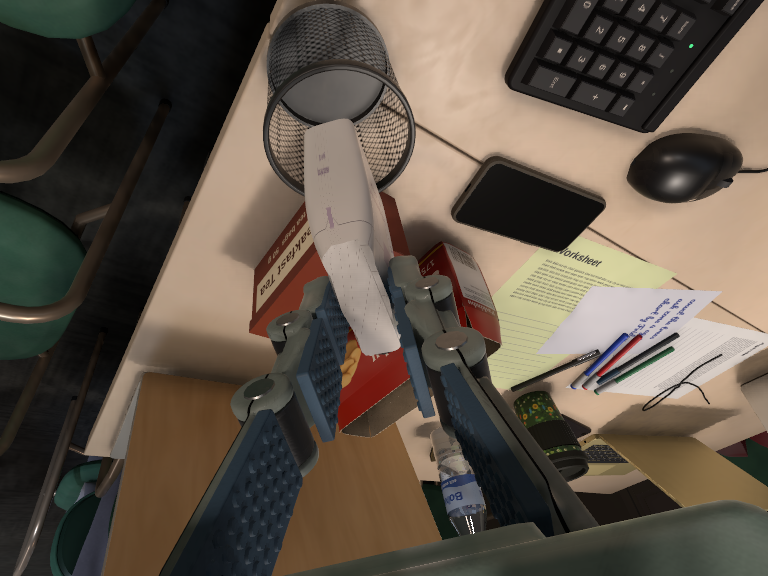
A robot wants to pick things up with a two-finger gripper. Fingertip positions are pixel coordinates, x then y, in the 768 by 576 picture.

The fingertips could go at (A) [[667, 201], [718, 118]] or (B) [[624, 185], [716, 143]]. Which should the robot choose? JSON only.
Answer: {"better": "A", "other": "finger_hits_object"}

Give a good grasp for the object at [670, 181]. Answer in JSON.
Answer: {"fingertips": [[646, 200], [695, 123]]}

